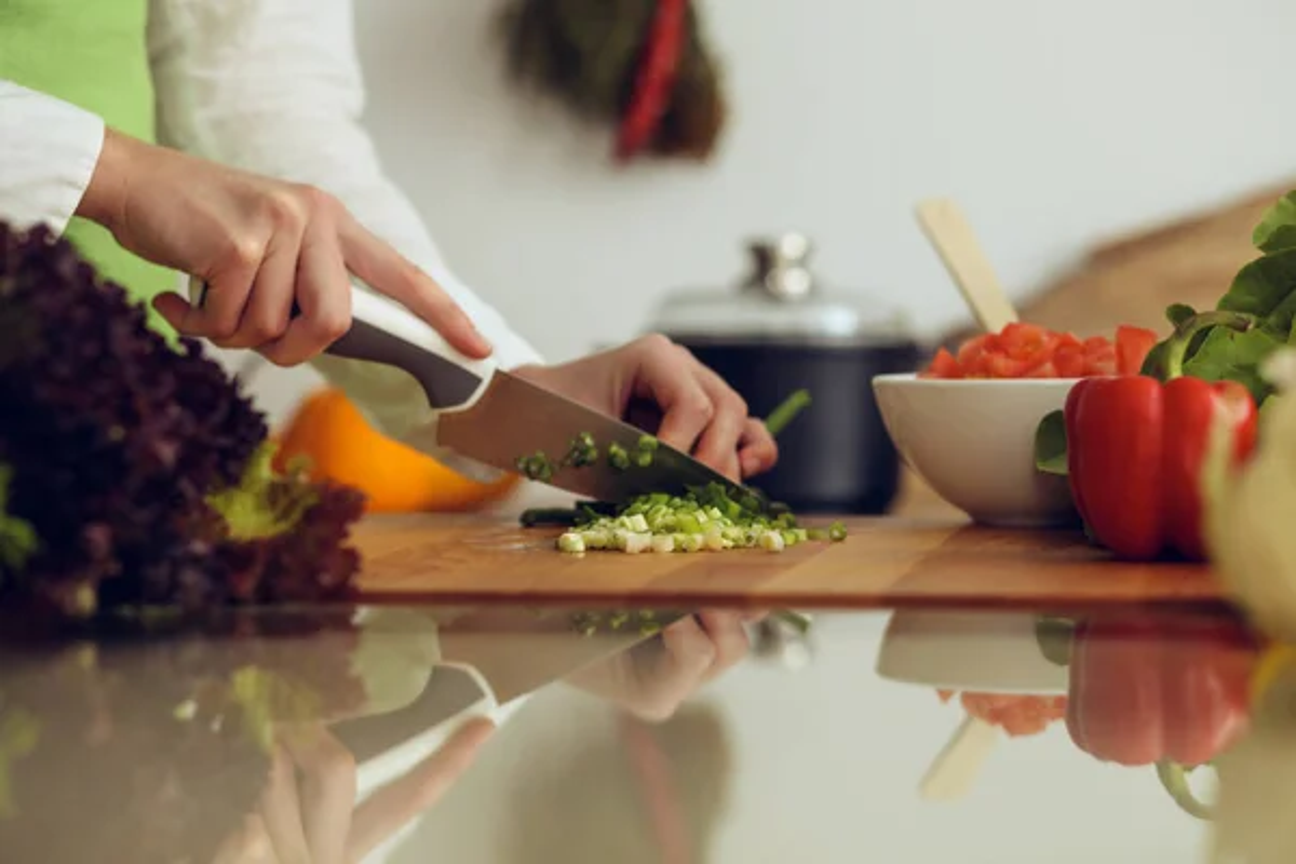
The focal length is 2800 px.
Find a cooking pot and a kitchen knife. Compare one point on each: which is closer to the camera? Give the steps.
Cooking pot: at (811, 359), depth ≈ 177.6 cm
Kitchen knife: at (506, 409), depth ≈ 139.0 cm
Compare the depths: 139.0 < 177.6
Answer: kitchen knife
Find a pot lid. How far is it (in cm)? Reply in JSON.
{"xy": [778, 303], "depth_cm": 190.3}
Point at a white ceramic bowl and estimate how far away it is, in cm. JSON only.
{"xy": [979, 443], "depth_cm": 145.3}
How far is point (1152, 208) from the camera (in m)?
2.467
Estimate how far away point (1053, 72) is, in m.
2.487
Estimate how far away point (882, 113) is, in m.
2.505
